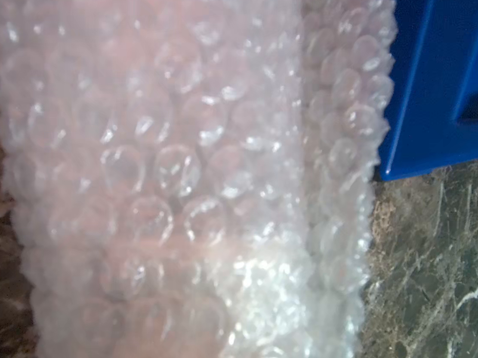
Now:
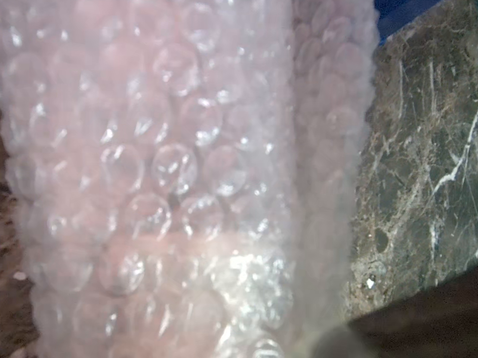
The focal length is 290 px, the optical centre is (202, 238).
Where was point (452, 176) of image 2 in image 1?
[475, 294]
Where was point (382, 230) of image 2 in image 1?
[402, 344]
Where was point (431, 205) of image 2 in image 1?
[452, 322]
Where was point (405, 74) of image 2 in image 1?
[444, 194]
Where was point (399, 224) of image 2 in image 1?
[419, 338]
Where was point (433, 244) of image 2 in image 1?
out of view
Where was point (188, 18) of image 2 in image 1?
moved
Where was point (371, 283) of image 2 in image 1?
out of view
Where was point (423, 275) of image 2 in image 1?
out of view
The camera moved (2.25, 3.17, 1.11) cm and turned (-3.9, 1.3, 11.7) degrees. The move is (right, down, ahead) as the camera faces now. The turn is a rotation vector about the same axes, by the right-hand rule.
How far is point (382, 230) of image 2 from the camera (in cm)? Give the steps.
Same point in image 1: (402, 344)
Lens distortion: small, but non-square pixels can throw off triangulation
Estimated depth: about 19.9 cm
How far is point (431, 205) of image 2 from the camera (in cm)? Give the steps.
Same point in image 1: (452, 322)
Lens distortion: small, but non-square pixels can throw off triangulation
Estimated depth: about 24.1 cm
